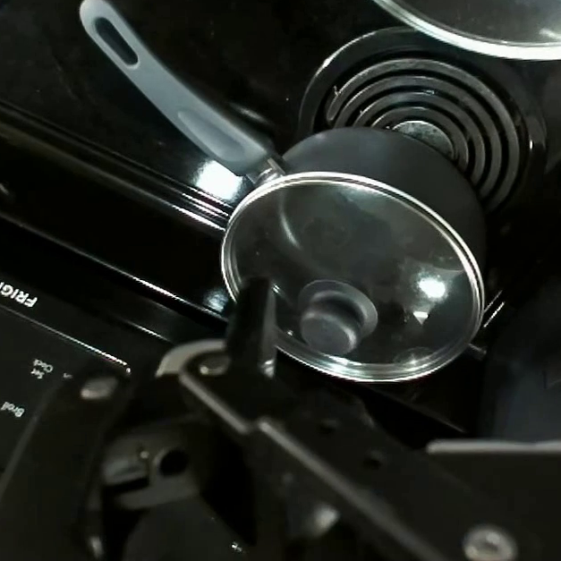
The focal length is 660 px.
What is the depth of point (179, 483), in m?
0.111
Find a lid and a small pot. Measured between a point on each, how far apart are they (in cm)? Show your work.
Lid: pixel (366, 262), depth ~ 47.1 cm
Small pot: pixel (358, 217), depth ~ 44.4 cm
Gap in the image plane ~ 3.2 cm
Depth gap = 47.1 - 44.4 = 2.7 cm
Total distance = sqrt(gap in the image plane**2 + depth gap**2) = sqrt(3.2**2 + 2.7**2) = 4.2 cm
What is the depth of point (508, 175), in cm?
48.3
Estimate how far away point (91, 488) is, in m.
0.087
